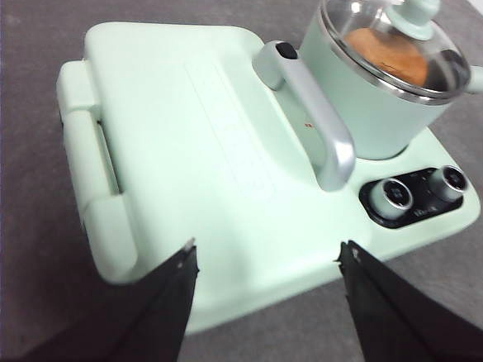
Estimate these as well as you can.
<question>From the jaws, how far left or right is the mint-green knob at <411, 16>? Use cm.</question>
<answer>12.1 cm to the right</answer>
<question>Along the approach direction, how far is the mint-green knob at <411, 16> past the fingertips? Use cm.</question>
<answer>24.5 cm</answer>
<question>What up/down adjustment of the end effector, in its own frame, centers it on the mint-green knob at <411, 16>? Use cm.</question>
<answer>7.6 cm up</answer>
